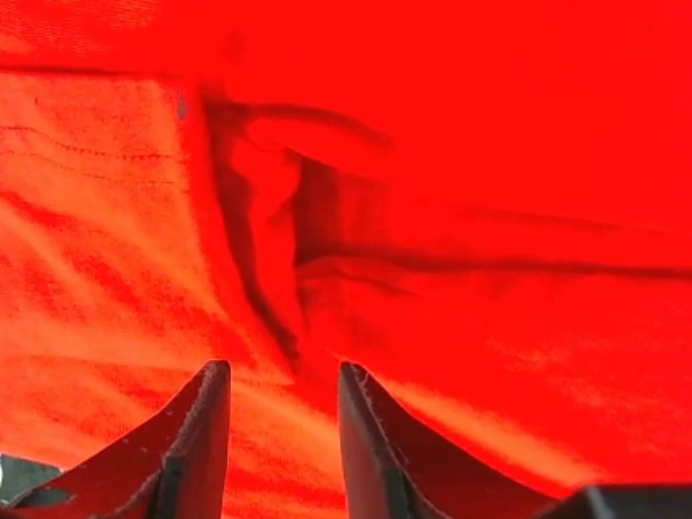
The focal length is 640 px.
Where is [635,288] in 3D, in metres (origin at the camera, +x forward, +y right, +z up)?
(0.142, 0.061, -0.006)

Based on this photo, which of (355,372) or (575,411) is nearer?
(355,372)

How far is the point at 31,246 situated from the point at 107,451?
95 mm

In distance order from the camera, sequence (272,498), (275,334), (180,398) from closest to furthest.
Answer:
(180,398), (275,334), (272,498)

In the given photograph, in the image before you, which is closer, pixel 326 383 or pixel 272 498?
pixel 326 383

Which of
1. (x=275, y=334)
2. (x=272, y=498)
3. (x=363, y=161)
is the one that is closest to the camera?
(x=363, y=161)

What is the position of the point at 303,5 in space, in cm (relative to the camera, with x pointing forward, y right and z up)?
(12.7, -0.9, 4.9)

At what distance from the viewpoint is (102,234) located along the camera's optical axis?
0.158m

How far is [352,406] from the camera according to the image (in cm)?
11.9

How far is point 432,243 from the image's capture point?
5.83 inches

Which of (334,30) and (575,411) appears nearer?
(334,30)

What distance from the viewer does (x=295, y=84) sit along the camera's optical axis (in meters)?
0.135

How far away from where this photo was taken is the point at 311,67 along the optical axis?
0.132 meters

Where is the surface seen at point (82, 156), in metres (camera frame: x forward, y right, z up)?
(0.144, -0.061, 0.024)

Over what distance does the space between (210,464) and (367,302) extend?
0.063 metres

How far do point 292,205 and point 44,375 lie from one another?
11.5 cm

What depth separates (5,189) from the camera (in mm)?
159

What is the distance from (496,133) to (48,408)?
0.174m

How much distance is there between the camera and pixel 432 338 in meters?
0.158

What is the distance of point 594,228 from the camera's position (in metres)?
0.138

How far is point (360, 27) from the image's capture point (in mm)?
127

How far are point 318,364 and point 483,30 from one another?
0.089 metres

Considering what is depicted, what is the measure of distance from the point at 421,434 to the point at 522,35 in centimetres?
7.5
